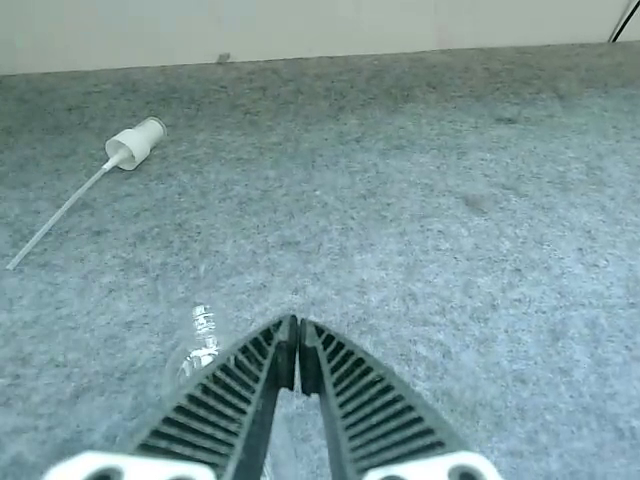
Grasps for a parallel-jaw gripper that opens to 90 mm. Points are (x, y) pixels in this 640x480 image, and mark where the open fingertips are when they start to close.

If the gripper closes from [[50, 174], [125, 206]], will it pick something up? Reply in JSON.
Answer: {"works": false, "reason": "slips"}

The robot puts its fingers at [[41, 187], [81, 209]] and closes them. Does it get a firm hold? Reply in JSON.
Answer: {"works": false, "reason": "misses"}

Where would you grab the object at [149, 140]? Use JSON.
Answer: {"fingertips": [[96, 143], [167, 172]]}

